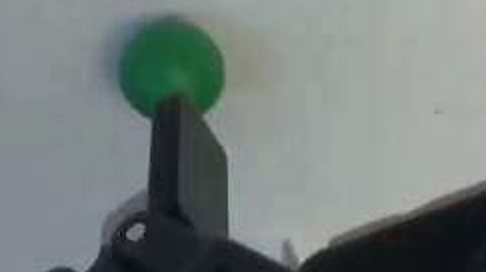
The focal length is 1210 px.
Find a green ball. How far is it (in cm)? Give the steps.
Pixel: (173, 57)
Edge pixels: (120, 67), (222, 63)
Size in pixels = sqrt((222 - 120)^2 + (67 - 63)^2) = 102 px
Physical size ≈ 4.1 cm
Distance from the camera = focal length * physical size / size in pixels = 1210 * 4.1 / 102 = 48.6 cm
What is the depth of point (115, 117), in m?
0.545
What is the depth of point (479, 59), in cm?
53.5
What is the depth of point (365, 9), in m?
0.513
